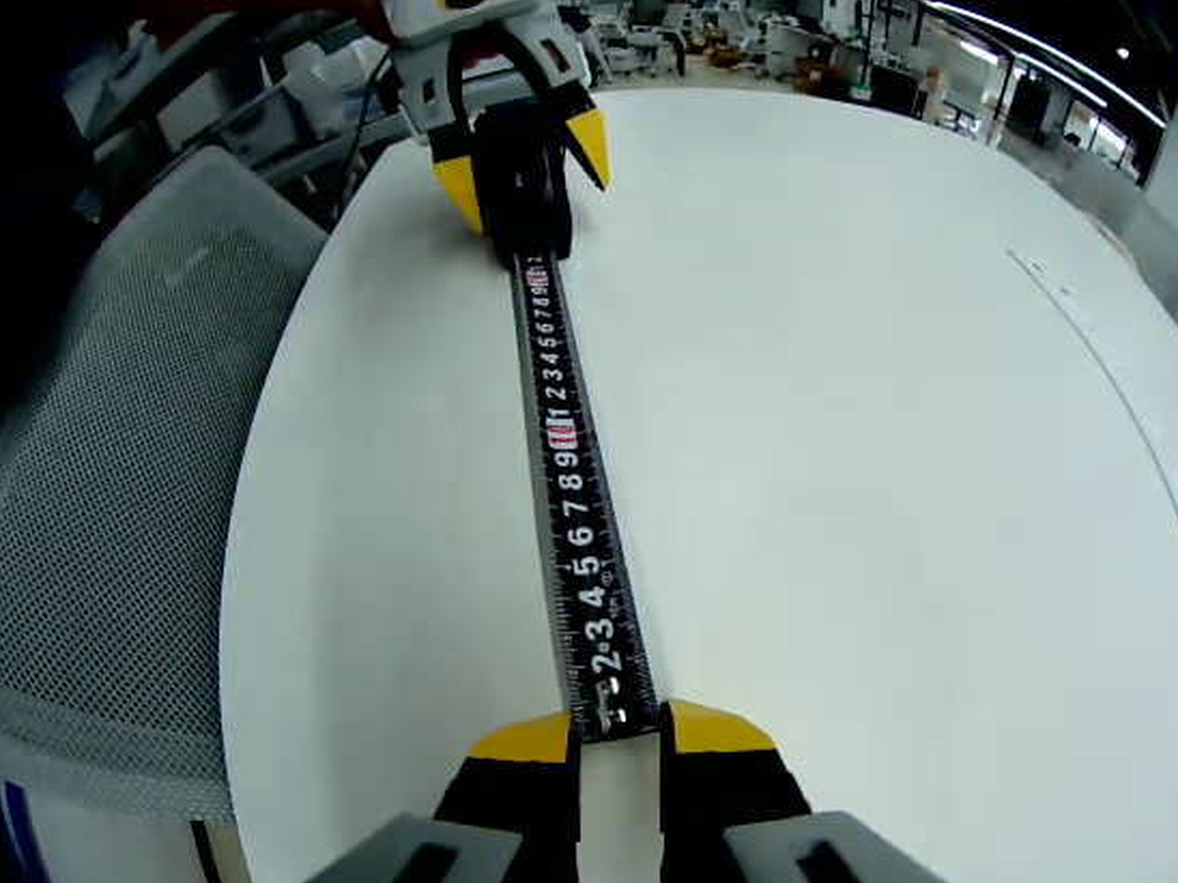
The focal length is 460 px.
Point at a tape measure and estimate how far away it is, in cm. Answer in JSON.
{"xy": [613, 705], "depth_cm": 11.6}
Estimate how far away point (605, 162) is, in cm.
20.1
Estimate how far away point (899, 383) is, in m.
0.18
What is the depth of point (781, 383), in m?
0.18
